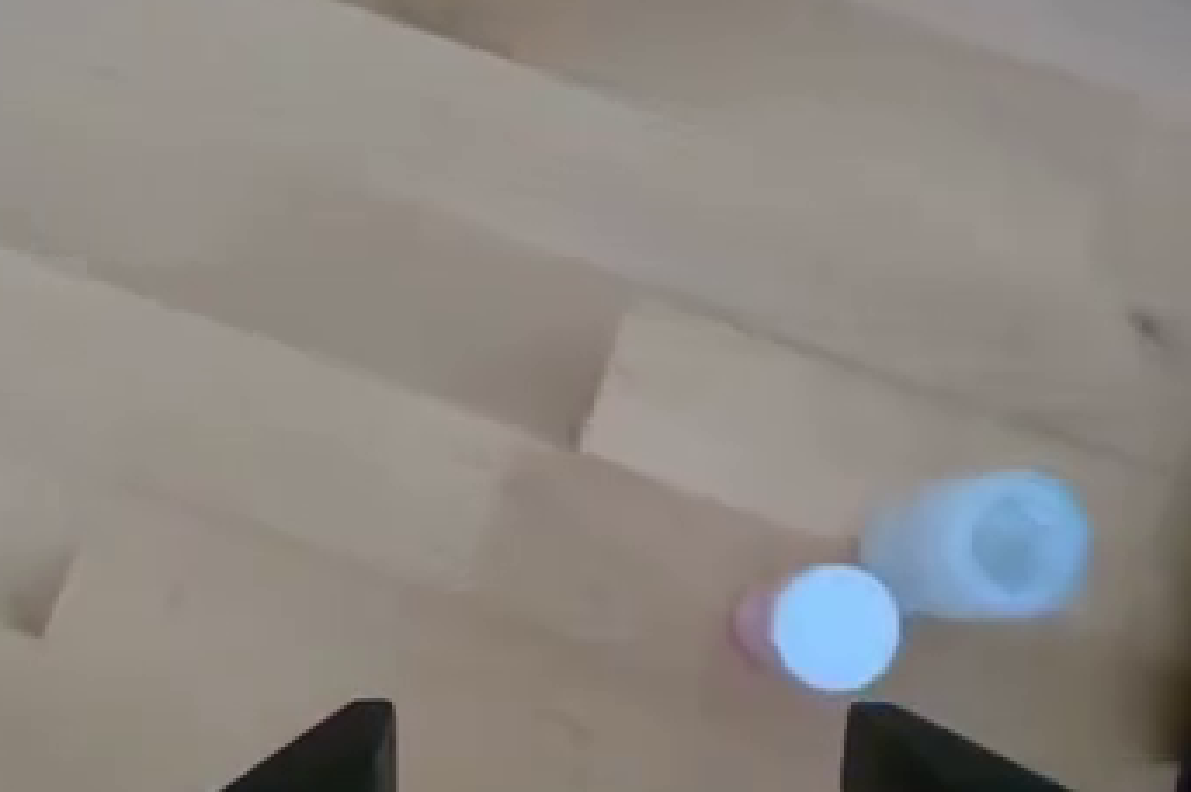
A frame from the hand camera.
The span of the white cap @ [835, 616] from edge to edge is 2.7 centimetres.
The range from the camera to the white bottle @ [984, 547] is 23.5 centimetres.
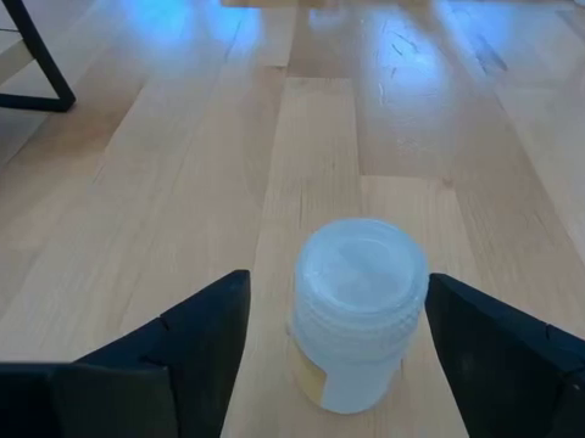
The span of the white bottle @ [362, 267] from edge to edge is 3.0 centimetres.
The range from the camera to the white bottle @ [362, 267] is 9.4 centimetres.
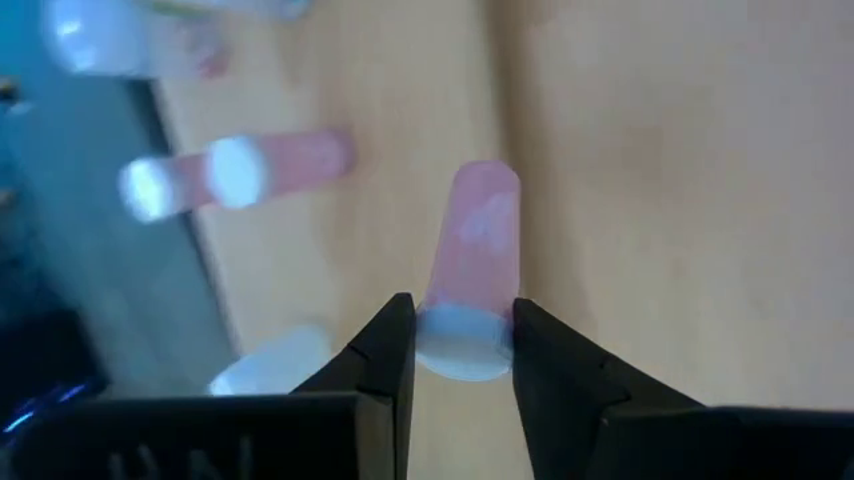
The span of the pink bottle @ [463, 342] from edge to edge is 2.1 centimetres.
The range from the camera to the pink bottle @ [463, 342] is 9.5 centimetres.
